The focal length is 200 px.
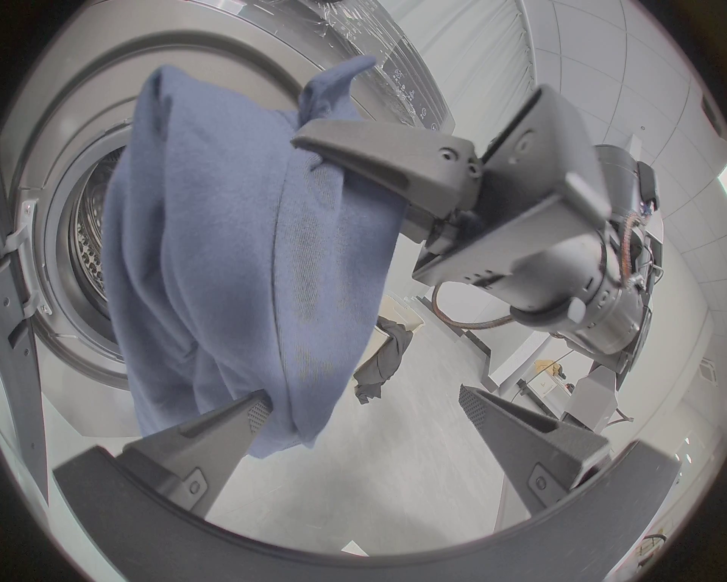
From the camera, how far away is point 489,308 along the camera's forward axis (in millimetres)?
2058

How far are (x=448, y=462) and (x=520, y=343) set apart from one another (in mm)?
1194

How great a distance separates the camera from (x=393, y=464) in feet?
1.806

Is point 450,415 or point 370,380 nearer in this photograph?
point 370,380

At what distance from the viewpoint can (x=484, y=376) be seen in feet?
5.034

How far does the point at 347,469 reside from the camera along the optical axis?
0.470 metres

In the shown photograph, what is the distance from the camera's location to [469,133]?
3.330ft

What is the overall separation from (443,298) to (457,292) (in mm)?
183

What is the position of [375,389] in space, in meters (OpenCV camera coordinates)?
(0.052, 0.405, 0.753)

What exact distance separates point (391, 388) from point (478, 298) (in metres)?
1.753

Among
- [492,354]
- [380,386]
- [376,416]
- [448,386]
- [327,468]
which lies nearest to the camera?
[327,468]

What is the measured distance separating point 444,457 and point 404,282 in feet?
4.990

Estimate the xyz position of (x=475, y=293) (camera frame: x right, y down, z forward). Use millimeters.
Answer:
(1314, 33, 2108)

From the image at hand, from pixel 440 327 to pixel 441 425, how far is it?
1.386 metres

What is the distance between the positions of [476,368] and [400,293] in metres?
1.090

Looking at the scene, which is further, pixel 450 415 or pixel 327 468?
pixel 450 415

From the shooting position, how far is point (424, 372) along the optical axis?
117.9cm

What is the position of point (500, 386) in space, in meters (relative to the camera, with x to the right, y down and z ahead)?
(1.231, 0.862, 1.428)

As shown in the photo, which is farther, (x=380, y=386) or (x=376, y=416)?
(x=380, y=386)

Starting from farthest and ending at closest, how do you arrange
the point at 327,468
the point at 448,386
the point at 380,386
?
1. the point at 448,386
2. the point at 380,386
3. the point at 327,468

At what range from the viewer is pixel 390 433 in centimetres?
66.6

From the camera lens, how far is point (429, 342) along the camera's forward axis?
5.253 ft

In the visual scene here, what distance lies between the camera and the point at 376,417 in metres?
0.707
